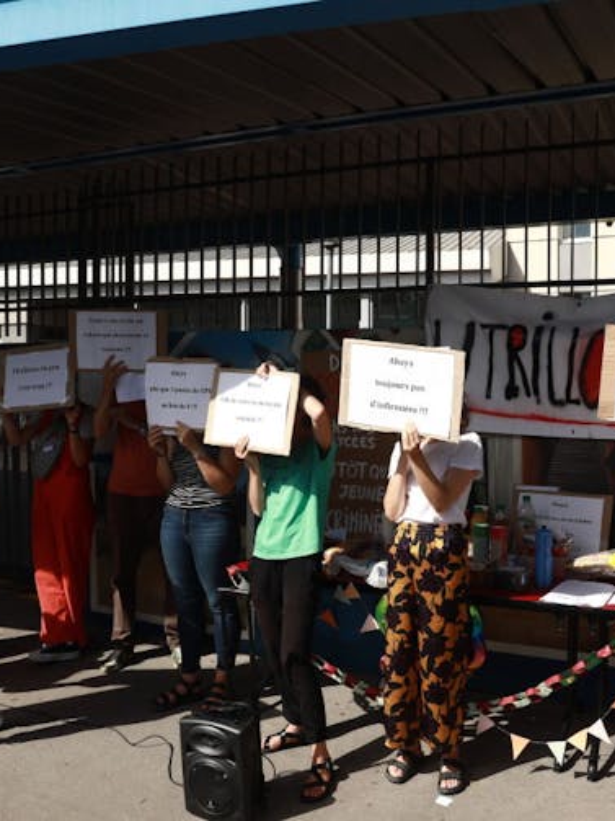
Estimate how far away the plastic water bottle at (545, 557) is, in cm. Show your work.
Edges: (544, 525), (544, 589)
Real span ≈ 36.9 cm
Apparent span = 589 - 525 = 64 px
Focal length ≈ 900 px
Depth = focal length × real span / apparent span = 900 × 36.9 / 64 = 518.9 cm
